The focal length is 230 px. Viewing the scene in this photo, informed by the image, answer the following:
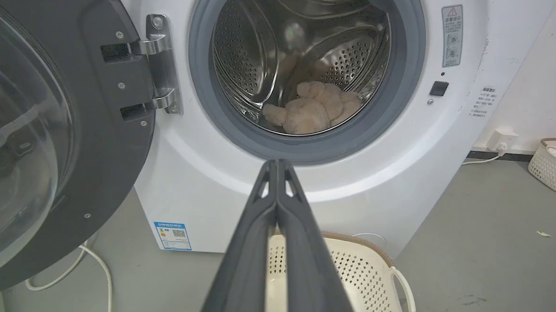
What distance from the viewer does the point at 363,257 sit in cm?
51.4

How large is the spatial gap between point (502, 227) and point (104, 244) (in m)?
1.24

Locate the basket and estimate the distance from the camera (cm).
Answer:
(362, 272), 53.0 cm

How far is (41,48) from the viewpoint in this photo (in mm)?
216

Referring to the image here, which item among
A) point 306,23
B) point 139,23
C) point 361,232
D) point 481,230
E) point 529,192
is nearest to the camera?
point 139,23

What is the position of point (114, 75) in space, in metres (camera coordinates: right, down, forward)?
(-0.193, -0.095, 0.269)

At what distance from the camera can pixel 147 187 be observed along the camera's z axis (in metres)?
0.46

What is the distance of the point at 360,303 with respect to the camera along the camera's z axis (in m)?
0.53

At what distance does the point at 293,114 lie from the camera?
63.7 centimetres

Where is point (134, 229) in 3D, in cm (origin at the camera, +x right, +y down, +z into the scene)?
(-40.5, 20.7, 65.6)

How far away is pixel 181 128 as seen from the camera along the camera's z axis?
1.306ft

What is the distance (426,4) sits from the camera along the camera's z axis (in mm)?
283

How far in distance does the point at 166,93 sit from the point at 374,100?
349 millimetres

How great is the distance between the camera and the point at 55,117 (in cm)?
24.7

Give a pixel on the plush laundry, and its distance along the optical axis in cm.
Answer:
(311,112), 62.0 cm

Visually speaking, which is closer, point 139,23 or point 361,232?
point 139,23

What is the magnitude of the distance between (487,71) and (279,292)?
56.9cm

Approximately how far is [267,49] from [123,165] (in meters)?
0.50

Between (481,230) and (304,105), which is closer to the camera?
(304,105)
